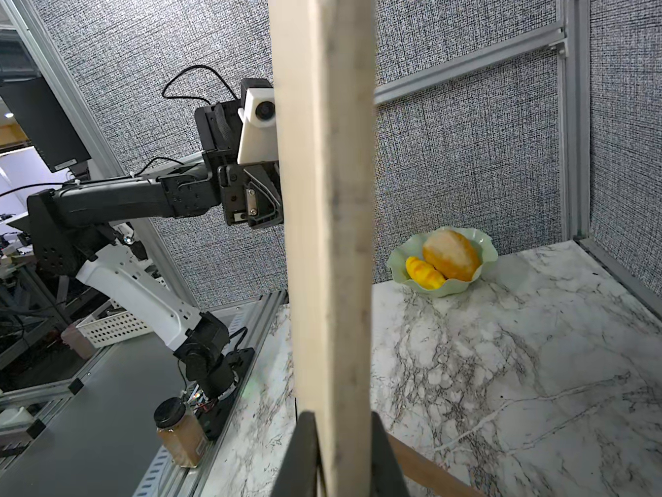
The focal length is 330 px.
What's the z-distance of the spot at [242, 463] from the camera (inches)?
The spot at [242, 463] sits about 21.0 inches away.
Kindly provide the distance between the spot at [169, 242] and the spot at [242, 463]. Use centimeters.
Approximately 61.3 centimeters.
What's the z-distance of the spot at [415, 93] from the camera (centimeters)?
I'd estimate 68.2 centimeters.
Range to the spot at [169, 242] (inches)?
It's 37.2 inches away.
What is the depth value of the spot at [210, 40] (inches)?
That's 27.6 inches.
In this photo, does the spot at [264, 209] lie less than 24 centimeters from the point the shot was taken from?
No.
